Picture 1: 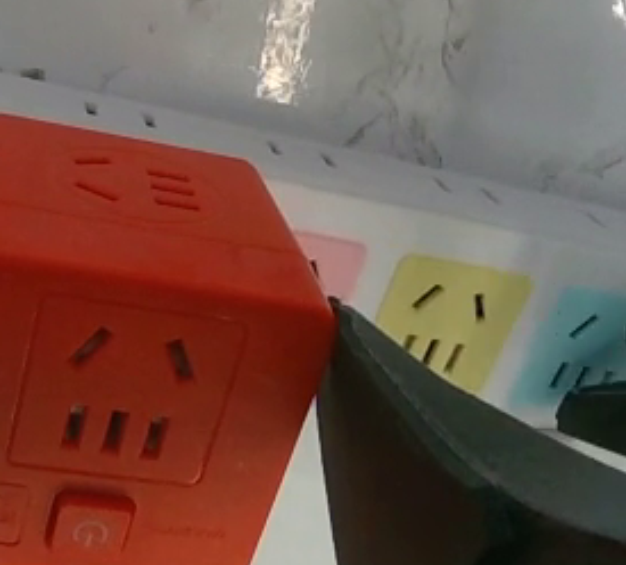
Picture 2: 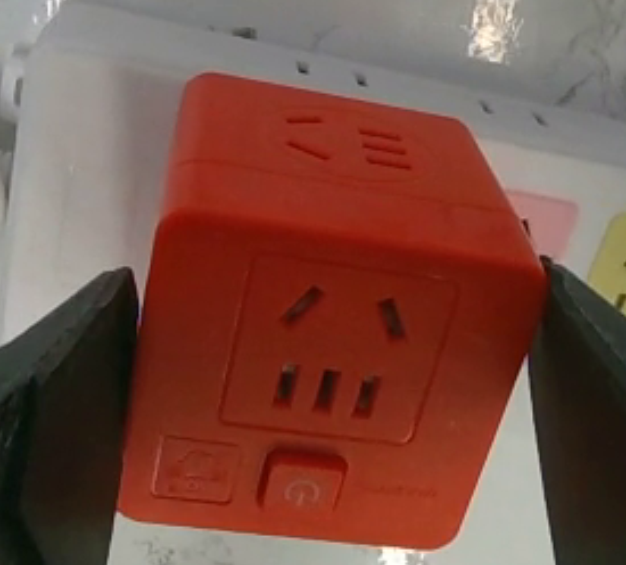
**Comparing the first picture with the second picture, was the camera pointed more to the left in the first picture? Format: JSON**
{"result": "no"}

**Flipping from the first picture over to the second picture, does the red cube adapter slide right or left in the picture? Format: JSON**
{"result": "right"}

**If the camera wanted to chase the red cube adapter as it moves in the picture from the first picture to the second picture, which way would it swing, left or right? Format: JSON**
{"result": "right"}

